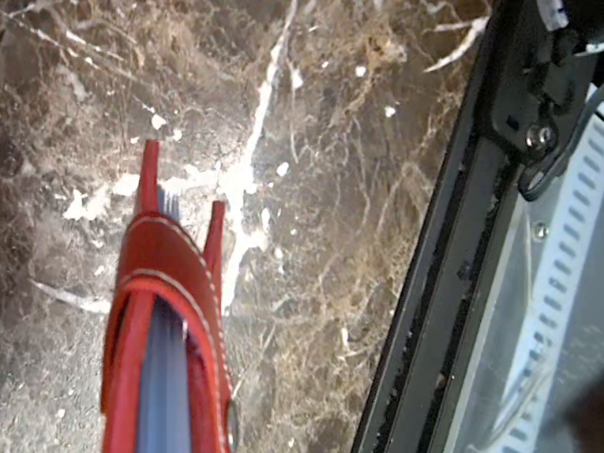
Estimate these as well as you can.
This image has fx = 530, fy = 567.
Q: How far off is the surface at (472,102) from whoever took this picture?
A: Somewhere near 33.5 centimetres.
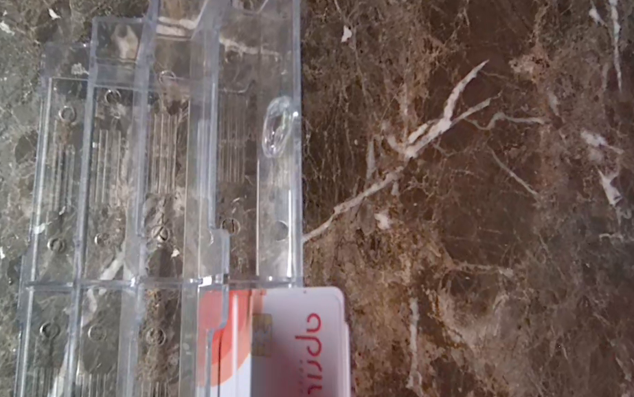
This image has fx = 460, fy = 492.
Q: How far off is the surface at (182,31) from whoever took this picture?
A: Somewhere near 24.4 centimetres.
